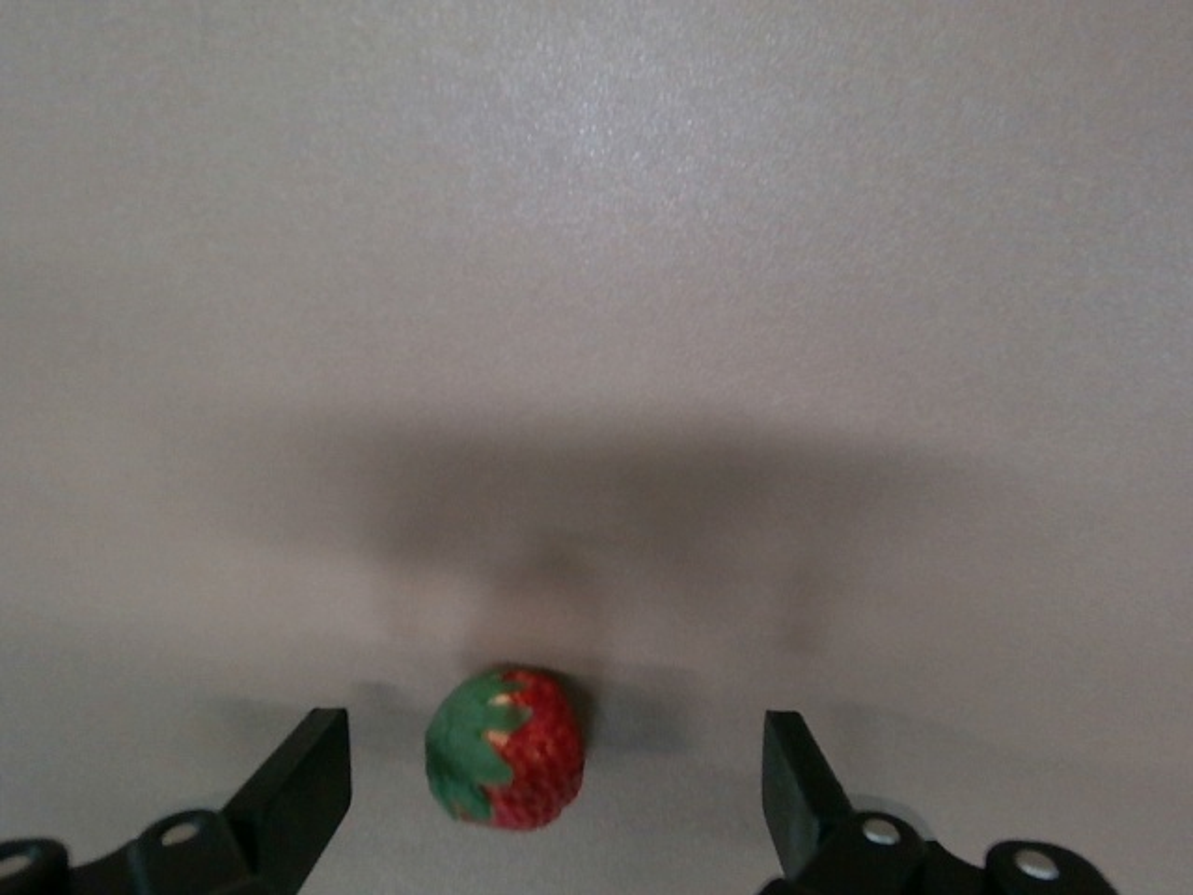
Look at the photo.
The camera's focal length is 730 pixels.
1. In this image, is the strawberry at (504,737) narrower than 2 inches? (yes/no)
yes
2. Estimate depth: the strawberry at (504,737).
Its depth is about 5.5 inches.
